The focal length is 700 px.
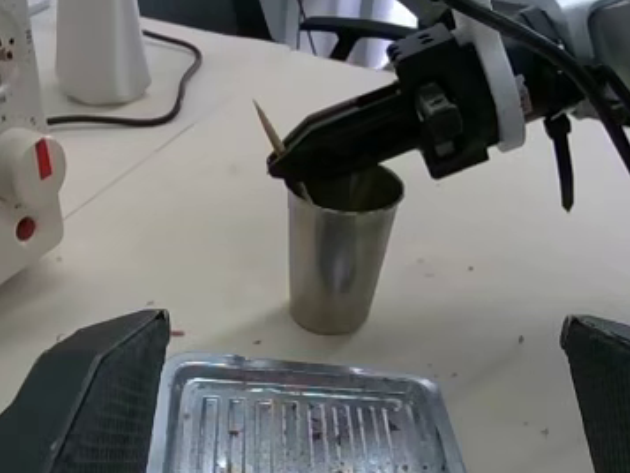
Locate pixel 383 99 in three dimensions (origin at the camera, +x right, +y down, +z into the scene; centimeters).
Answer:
(3.0, -6.1, 32.1)

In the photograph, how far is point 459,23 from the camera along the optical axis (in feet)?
0.965

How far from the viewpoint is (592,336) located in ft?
0.314

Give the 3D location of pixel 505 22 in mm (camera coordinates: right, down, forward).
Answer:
(74, -83, 278)

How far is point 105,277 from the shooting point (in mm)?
403

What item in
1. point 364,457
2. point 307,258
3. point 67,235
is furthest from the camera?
point 67,235

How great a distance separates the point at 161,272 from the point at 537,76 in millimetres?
233

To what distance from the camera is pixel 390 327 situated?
0.378 meters

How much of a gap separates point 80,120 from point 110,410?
546mm

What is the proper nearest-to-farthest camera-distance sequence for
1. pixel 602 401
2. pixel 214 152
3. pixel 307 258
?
pixel 602 401 → pixel 307 258 → pixel 214 152

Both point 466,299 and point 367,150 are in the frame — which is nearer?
point 367,150

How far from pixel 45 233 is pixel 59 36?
11.88 inches

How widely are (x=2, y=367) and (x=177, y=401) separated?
92 millimetres

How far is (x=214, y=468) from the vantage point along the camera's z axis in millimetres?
285

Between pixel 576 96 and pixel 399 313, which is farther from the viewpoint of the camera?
pixel 399 313

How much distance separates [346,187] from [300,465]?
14.8 cm

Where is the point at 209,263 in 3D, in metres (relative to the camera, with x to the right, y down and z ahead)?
(-0.065, 0.018, 0.422)

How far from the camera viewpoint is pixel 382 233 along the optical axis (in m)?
0.346

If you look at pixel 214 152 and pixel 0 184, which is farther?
pixel 214 152

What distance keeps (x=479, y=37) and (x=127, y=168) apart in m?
0.312

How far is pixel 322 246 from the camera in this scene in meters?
0.350

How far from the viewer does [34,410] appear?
6.8cm

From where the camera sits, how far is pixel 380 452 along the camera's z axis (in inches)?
11.79
